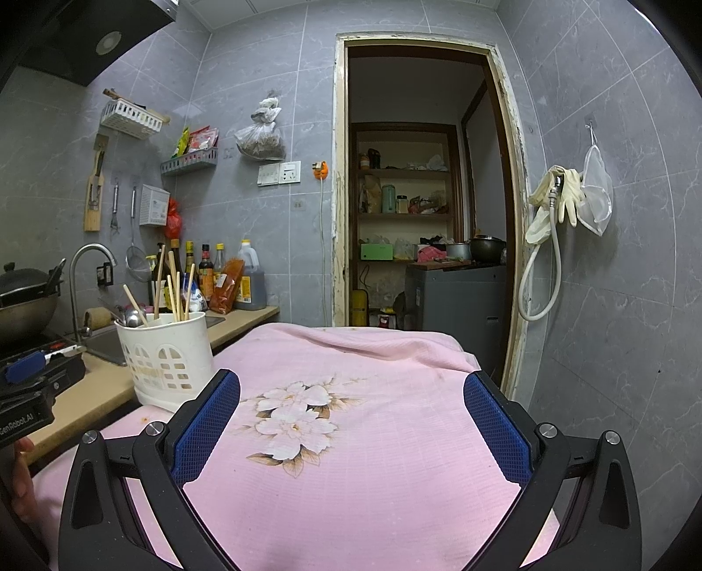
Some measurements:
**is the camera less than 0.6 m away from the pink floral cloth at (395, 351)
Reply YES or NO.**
YES

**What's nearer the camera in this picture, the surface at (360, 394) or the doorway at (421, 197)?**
The surface at (360, 394)

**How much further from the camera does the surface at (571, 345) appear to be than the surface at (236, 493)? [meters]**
0.506 m

